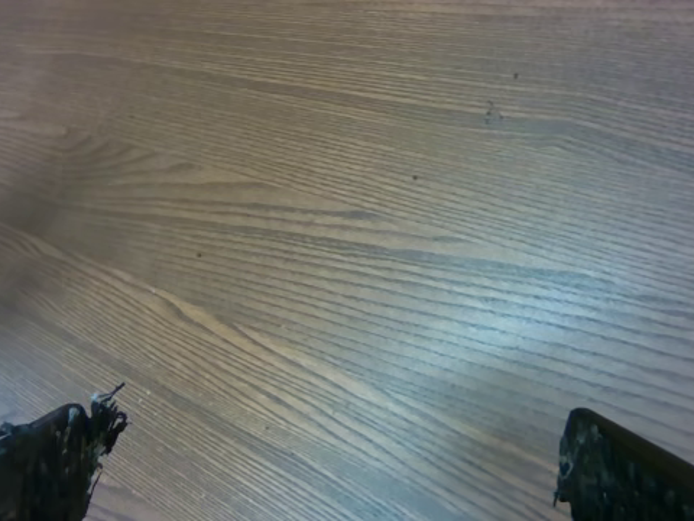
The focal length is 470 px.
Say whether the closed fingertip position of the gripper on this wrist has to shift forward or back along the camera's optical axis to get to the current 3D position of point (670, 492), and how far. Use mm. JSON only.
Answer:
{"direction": "back", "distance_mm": 28}

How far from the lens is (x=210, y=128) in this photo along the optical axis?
17.23 inches

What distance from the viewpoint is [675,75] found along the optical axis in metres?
0.32

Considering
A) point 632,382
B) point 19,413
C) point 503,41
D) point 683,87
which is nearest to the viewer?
point 632,382

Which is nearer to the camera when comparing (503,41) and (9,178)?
(503,41)

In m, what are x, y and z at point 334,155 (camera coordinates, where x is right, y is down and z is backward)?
(-0.010, -0.087, -0.388)

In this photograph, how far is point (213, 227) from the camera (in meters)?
0.41

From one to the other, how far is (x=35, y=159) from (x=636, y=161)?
57.9cm

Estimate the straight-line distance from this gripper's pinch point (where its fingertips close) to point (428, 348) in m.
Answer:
0.25

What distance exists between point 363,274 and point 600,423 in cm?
27.7

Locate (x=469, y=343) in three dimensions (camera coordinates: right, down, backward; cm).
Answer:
(8.3, 5.7, -32.4)

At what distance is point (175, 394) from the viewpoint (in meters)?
0.39

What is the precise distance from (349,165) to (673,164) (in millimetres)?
223

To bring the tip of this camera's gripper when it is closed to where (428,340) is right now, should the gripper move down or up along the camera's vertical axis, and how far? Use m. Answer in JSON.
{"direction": "down", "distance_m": 0.022}

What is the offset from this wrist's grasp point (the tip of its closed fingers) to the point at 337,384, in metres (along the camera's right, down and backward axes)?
(-0.005, 0.057, -0.253)

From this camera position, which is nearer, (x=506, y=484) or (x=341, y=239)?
(x=506, y=484)

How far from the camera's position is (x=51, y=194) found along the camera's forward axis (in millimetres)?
493

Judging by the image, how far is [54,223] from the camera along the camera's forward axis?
0.48 metres

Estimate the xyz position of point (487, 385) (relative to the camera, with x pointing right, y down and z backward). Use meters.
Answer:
(0.094, 0.083, -0.315)

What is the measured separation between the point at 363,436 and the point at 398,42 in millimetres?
313

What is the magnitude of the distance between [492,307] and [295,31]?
302 mm

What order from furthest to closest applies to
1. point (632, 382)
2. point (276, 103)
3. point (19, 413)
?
point (19, 413), point (276, 103), point (632, 382)

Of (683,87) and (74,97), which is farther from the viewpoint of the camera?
(74,97)

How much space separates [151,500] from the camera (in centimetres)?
38.0

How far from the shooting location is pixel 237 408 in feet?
1.22

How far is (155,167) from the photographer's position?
1.478 feet

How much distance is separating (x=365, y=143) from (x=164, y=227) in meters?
0.20
